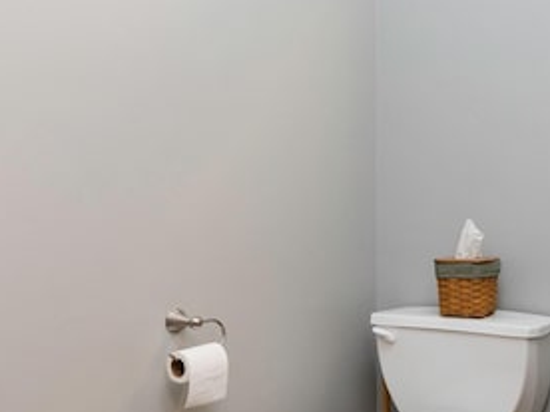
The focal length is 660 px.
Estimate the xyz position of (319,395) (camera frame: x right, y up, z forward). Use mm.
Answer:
(134, -550, 1923)

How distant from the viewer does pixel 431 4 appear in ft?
6.67

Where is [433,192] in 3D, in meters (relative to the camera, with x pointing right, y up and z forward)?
(0.49, 0.04, 2.01)

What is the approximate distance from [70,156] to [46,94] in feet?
0.39

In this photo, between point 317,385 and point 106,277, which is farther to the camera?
point 317,385

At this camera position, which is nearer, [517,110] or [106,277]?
[106,277]

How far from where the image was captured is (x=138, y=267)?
4.87 feet

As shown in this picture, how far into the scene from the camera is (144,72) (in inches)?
59.2

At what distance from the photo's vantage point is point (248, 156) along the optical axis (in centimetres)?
172

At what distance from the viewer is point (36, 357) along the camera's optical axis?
52.0 inches

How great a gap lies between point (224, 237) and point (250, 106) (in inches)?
13.4

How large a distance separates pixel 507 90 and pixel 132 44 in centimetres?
102

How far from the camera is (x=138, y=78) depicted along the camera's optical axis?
1492 millimetres

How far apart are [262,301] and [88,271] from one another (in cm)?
50

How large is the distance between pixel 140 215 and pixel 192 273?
19 cm

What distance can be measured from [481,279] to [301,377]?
57cm

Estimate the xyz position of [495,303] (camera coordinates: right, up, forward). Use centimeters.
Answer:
(62, -27, 178)

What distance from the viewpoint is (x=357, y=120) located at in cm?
209

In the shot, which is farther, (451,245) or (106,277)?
(451,245)

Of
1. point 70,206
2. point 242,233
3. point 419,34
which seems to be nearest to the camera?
point 70,206

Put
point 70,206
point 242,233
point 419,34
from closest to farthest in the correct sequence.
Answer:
point 70,206, point 242,233, point 419,34

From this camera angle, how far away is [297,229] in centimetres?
186

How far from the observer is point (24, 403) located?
1301 mm
